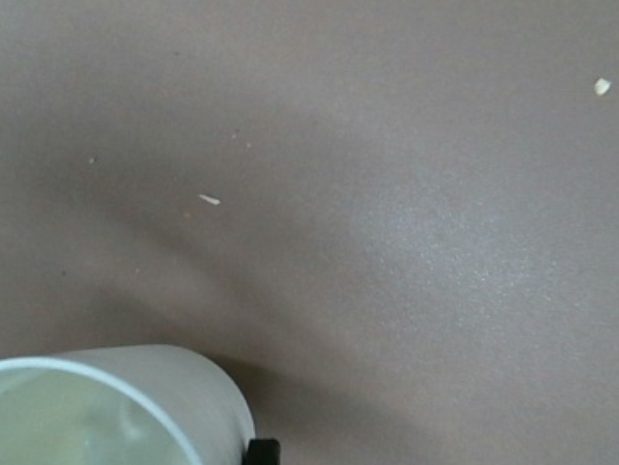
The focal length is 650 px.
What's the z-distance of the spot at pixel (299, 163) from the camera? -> 20.3 centimeters
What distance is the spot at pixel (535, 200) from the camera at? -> 20.6 centimeters
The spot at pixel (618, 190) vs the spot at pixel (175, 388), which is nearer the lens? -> The spot at pixel (175, 388)
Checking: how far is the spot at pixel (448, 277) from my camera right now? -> 20.6 centimeters
